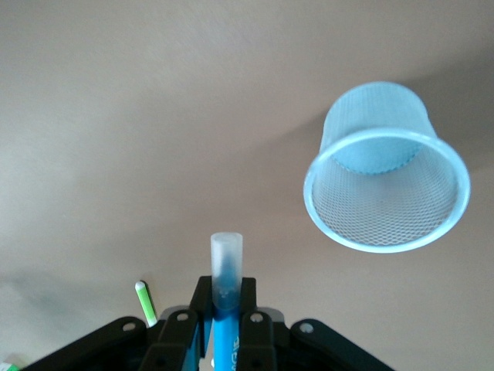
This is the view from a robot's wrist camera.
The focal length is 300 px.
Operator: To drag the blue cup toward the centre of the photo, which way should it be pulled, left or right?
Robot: Left
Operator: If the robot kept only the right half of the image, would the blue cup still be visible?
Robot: Yes
